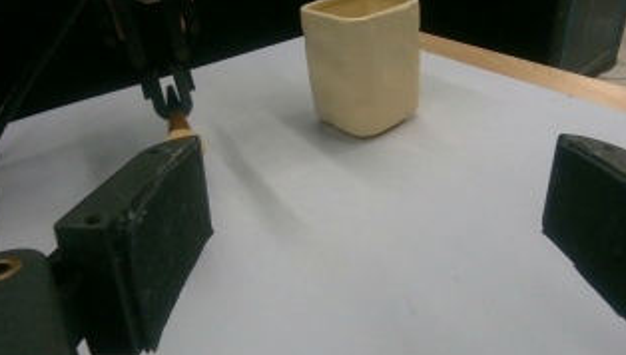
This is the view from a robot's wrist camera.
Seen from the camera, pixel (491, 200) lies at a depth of 302 mm.
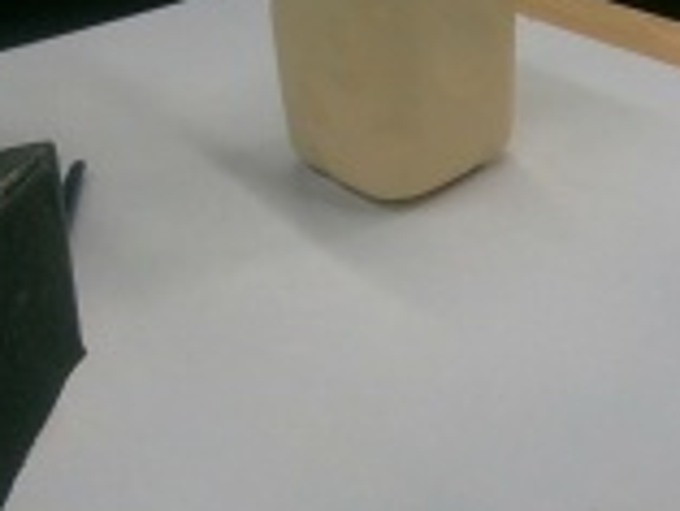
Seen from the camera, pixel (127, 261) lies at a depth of 384 mm.
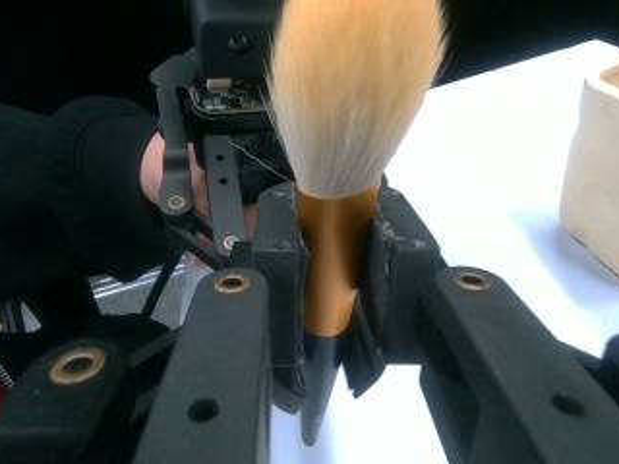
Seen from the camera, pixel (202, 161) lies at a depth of 153 mm.
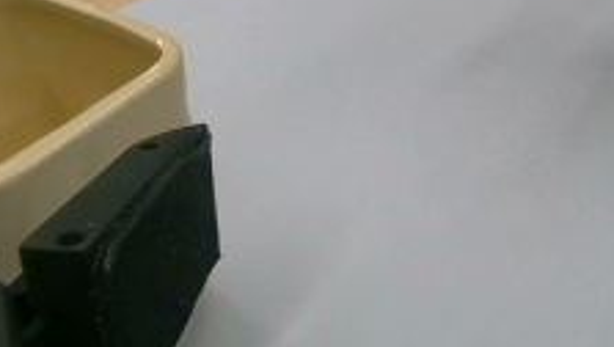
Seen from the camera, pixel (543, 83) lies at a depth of 370 mm.
